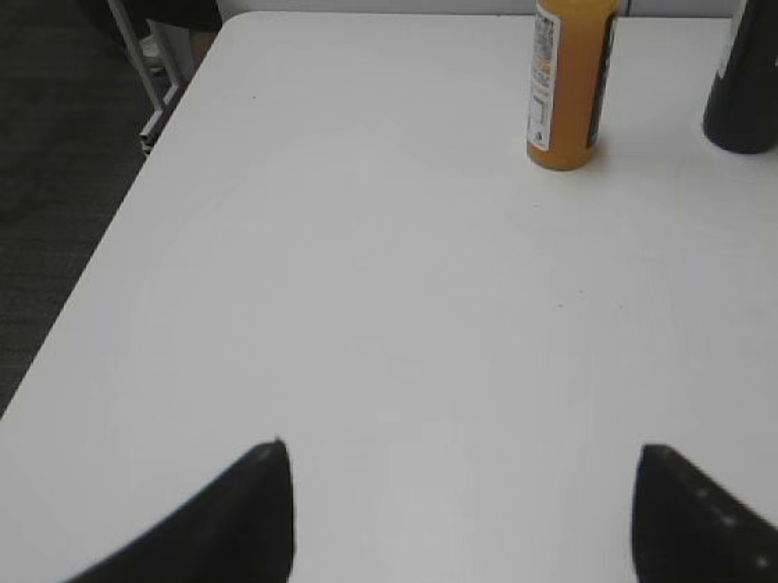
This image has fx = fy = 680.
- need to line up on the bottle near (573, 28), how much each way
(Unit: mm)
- Move the gripper 70 mm to the right and 89 mm up.
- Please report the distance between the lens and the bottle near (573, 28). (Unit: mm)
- It's 412 mm away.
